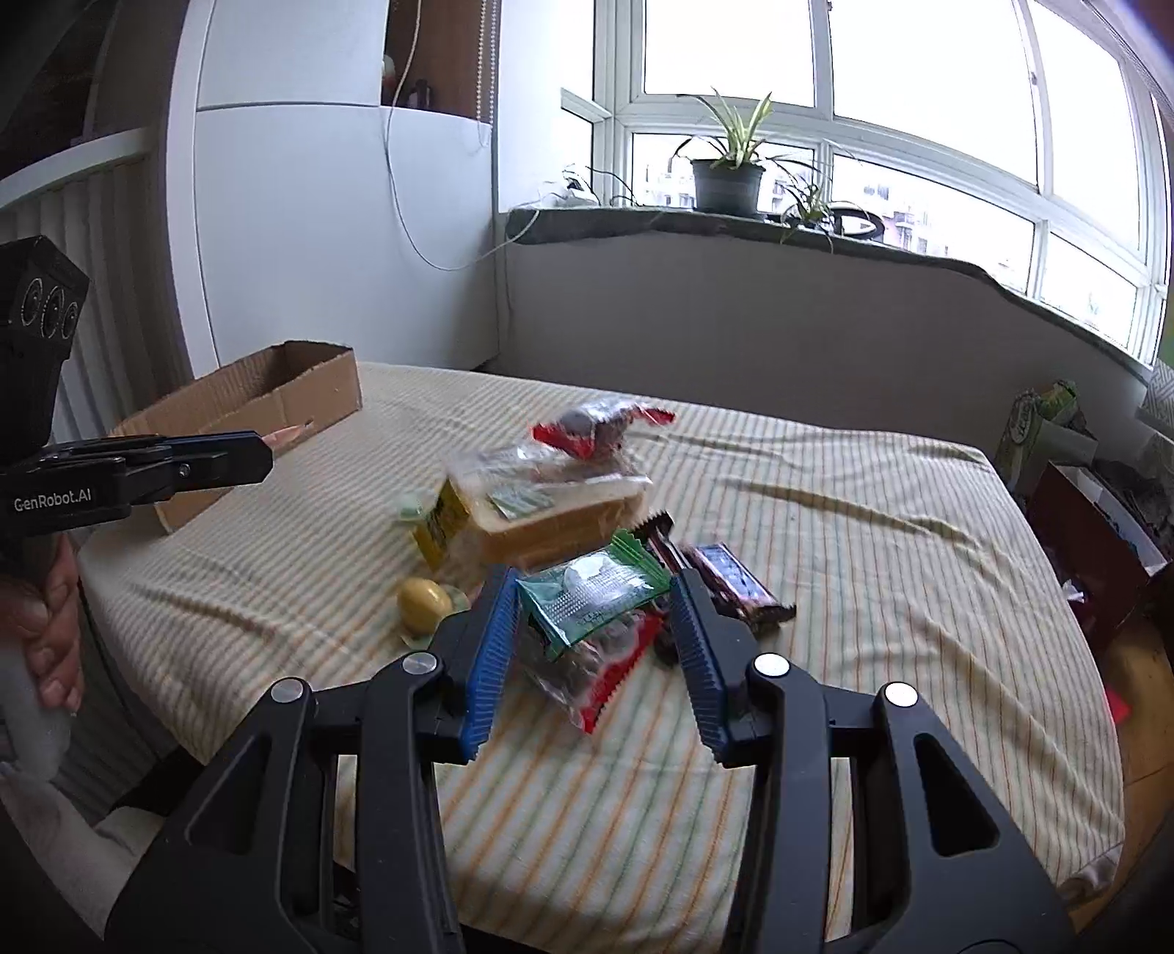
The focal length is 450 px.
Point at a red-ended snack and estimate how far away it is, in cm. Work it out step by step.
Pixel: (593, 428)
Opposite edges: (592, 400), (615, 450)
Size in the image = √((615 - 592)² + (450 - 400)²) = 55 px
Actual size ≈ 3.3 cm
Distance = focal length · actual size / size in the image = 450 · 3.3 / 55 = 27.0 cm
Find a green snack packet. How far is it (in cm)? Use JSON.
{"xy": [580, 594], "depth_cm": 11.6}
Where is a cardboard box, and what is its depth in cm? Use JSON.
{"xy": [295, 382], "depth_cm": 33.6}
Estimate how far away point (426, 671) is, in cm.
7.3
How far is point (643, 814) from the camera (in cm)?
12.9
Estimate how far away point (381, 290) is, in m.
0.621
